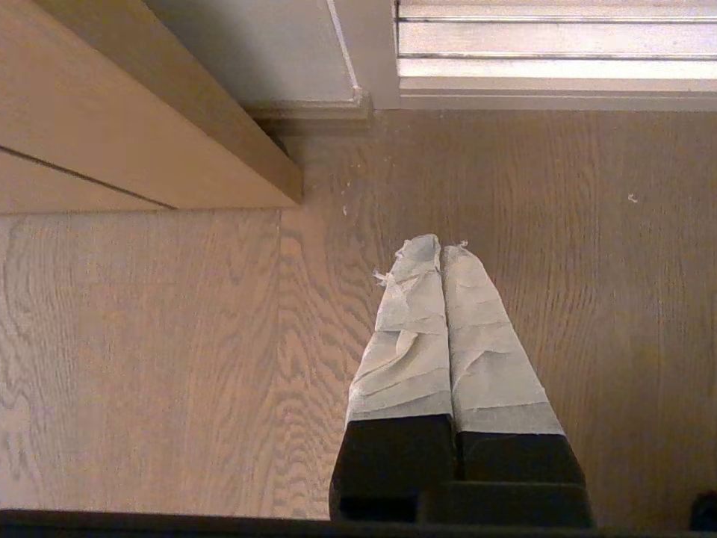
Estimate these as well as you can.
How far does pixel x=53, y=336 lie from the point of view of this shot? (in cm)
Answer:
About 66 cm.
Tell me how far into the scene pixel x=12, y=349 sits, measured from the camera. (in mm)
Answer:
About 670 mm.
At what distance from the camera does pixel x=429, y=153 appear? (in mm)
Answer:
About 620 mm.
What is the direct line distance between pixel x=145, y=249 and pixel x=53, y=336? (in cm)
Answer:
About 17 cm.
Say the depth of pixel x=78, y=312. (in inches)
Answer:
About 26 in.
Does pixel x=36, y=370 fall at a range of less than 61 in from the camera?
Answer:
Yes.
